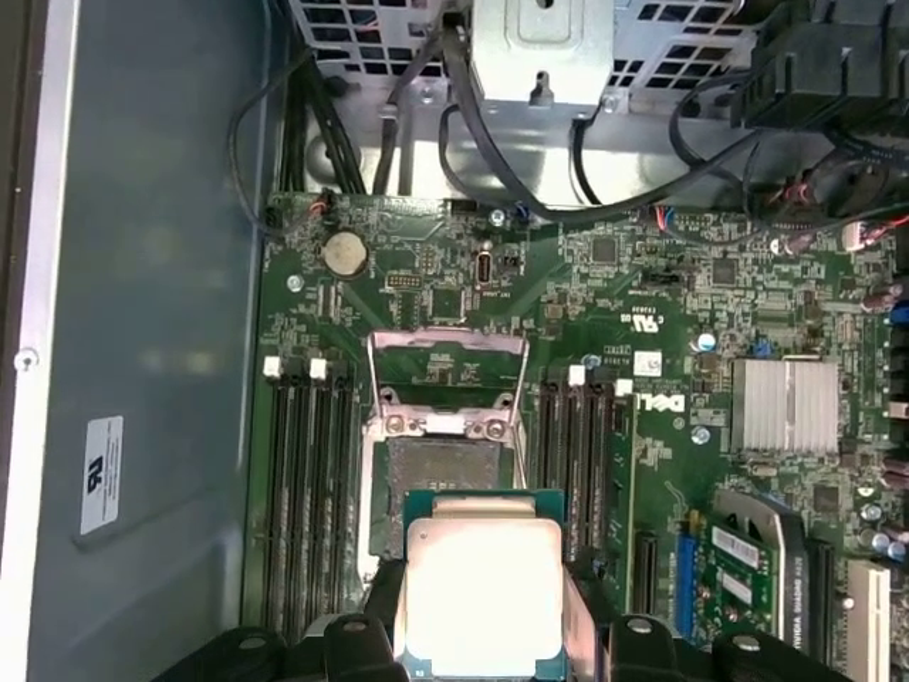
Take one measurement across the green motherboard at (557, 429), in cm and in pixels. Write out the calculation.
Physical span ≈ 29.9 cm
Edges: (253, 413), (881, 446)
Span in the image = √((881 − 253)² + (446 − 413)²) = 629 px
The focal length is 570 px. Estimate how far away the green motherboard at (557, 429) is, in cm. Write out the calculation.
Distance from the camera = focal length × physical span ÷ span in the image = 570 × 29.9 ÷ 629 = 27.1 cm
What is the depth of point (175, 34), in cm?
17.3
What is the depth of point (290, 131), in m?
0.286
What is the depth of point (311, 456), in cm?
26.2
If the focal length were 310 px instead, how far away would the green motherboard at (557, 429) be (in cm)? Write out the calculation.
Distance from the camera = focal length × physical span ÷ span in the image = 310 × 29.9 ÷ 629 = 14.7 cm
